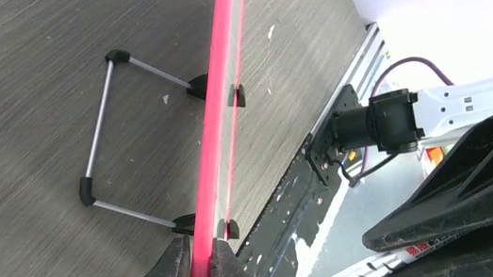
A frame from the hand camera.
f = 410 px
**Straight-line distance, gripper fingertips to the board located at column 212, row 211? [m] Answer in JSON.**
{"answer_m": 0.023}

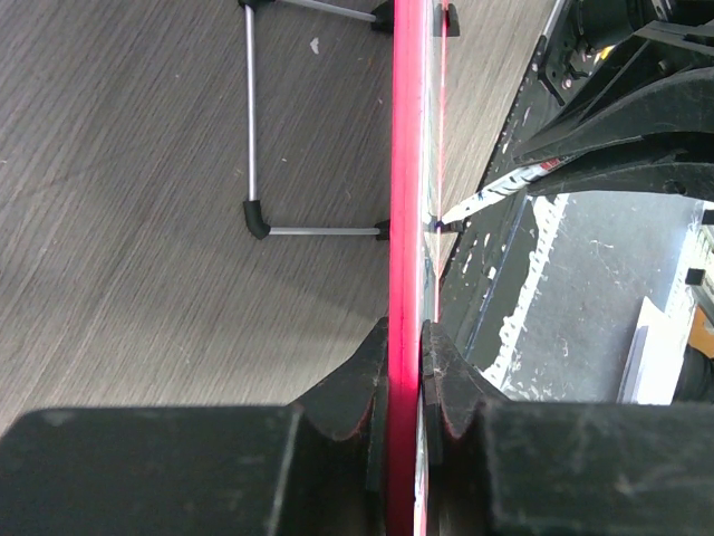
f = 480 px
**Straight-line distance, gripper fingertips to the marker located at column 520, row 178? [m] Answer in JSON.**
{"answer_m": 0.130}

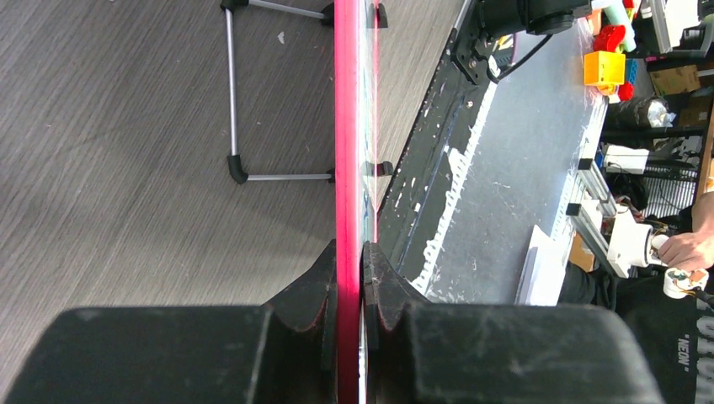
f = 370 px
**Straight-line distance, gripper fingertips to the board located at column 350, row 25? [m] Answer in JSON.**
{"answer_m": 0.087}

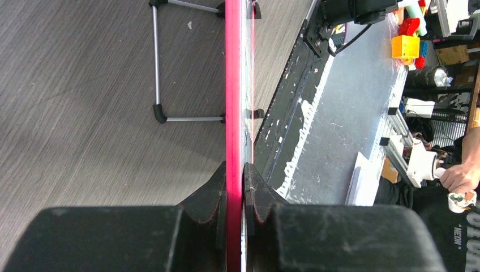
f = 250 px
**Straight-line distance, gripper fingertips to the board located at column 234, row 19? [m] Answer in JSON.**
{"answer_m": 0.086}

